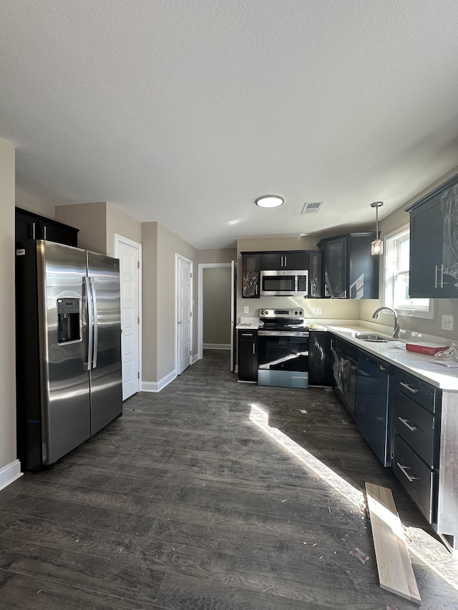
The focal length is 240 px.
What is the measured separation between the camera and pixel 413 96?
1.30m

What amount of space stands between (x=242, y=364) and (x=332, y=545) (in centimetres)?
266

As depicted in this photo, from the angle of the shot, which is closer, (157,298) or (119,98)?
(119,98)

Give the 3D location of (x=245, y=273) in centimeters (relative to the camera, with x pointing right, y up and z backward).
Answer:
(28, 56, -421)

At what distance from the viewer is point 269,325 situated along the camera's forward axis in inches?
157

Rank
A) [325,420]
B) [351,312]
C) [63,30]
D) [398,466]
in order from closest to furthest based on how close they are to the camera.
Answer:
[63,30]
[398,466]
[325,420]
[351,312]

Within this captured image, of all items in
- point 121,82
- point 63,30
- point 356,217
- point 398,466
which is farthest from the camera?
point 356,217

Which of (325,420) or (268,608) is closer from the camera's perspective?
(268,608)

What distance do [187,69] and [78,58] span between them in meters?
0.51

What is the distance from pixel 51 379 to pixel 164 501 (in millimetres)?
1242

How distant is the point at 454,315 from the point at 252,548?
2320mm

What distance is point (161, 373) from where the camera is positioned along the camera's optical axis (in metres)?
3.65

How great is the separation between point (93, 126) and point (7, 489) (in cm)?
261

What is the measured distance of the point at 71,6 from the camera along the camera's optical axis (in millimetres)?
917

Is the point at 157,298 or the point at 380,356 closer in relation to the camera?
the point at 380,356

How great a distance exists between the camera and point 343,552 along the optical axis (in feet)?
4.25

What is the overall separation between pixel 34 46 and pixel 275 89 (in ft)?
3.75

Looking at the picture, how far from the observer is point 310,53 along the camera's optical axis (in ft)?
3.56

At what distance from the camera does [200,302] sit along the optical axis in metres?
5.42

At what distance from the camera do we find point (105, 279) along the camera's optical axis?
2.44 meters

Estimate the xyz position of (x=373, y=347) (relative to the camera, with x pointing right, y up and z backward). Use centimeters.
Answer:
(138, -40, -227)

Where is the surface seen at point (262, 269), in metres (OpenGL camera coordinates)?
(0.59, 0.61, -4.12)

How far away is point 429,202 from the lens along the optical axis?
1.91m
